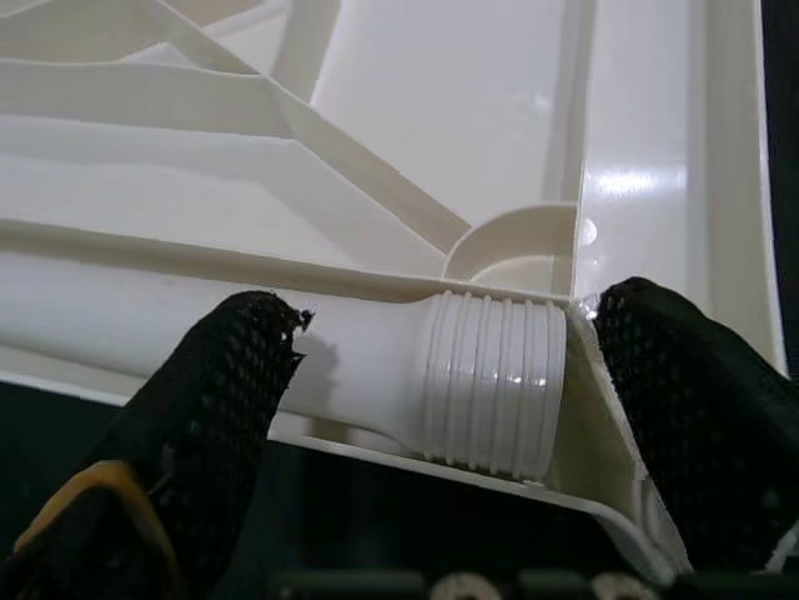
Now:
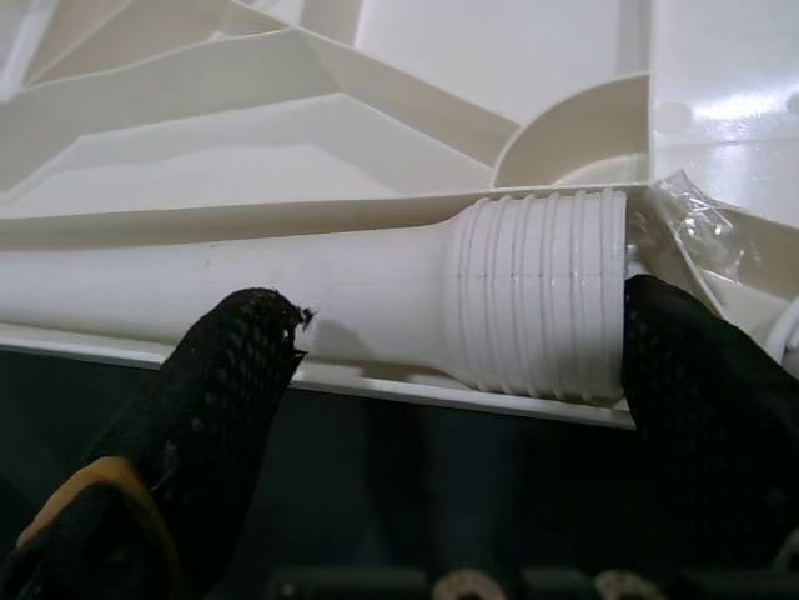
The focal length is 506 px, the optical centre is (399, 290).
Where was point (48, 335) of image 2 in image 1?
out of view
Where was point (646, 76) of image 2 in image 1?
[574, 207]
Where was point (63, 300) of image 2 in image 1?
out of view
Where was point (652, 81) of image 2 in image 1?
[578, 212]
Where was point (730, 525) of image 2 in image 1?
on the gripper
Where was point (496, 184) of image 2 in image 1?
[448, 271]
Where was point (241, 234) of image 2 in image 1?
[190, 274]
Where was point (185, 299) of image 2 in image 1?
[129, 337]
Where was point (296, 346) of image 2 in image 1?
on the gripper
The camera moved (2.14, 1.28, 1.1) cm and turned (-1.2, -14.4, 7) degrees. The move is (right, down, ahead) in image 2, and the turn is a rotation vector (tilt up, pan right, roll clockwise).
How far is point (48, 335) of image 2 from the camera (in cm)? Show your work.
Match in image 1: out of view, so can't triangulate
Depth ≈ 15.5 cm
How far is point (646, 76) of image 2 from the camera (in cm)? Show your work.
Match in image 1: (574, 207)
Lens distortion: small
Without the rotation = (574, 207) rotated by (1.2, 14.4, -7) degrees = (720, 152)
Disparity in y = 152 - 76 = 76 px
Pixels from centre = 152 - 290 = -138 px
Depth = (focal length * move down - pixels from centre * move ahead) / disparity = (506 * 1.28 - (-138) * 1.1) / 76 = (647.68 - (-151.8)) / 76 = 799.48 / 76 = 10.5 cm
